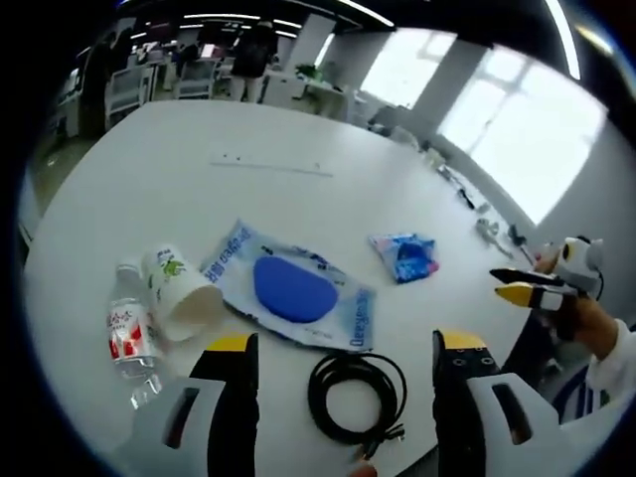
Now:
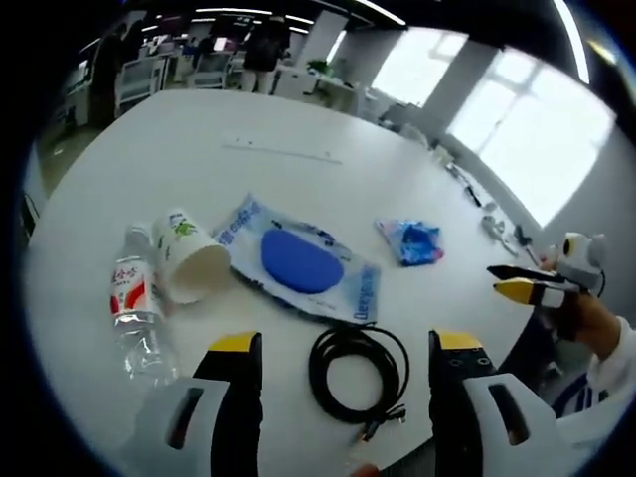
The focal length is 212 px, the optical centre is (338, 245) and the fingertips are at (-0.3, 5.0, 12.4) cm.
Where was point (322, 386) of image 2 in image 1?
[321, 410]
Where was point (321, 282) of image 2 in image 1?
[315, 310]
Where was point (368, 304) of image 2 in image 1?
[364, 331]
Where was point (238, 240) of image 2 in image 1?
[229, 271]
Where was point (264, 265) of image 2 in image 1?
[257, 296]
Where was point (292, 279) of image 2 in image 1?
[286, 309]
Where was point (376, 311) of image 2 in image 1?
[372, 337]
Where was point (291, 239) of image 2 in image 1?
[283, 266]
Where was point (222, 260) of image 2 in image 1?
[214, 299]
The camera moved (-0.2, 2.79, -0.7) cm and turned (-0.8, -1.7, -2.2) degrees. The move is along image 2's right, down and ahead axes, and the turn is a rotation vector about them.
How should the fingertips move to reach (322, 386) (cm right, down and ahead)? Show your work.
Match in image 1: (321, 410)
Lens distortion: too large to triangulate
Estimated depth ≈ 17.3 cm
Right of the camera ≈ -1.6 cm
Down from the camera ≈ 13.8 cm
From the fingertips = (right, down, depth) - fingertips = (-1.6, 13.8, 17.3) - (-0.3, 5.0, 12.4) = (-1.3, 8.8, 4.9) cm
Between the fingers? no
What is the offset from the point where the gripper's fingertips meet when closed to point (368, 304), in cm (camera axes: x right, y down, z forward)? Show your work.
Match in image 1: (364, 331)
Lens distortion: too large to triangulate
Estimated depth ≈ 24.0 cm
Right of the camera ≈ 3.5 cm
Down from the camera ≈ 6.9 cm
From the fingertips = (right, down, depth) - fingertips = (3.5, 6.9, 24.0) - (-0.3, 5.0, 12.4) = (3.8, 1.9, 11.6) cm
Between the fingers? no
